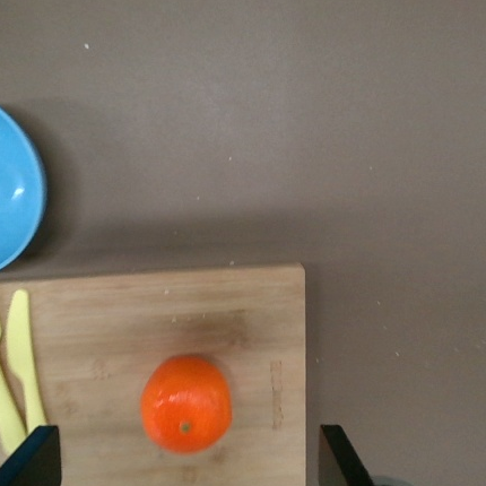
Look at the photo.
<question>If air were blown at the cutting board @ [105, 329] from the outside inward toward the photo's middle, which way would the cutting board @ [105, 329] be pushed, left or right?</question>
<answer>right</answer>
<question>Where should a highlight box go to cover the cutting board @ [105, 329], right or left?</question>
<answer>left</answer>
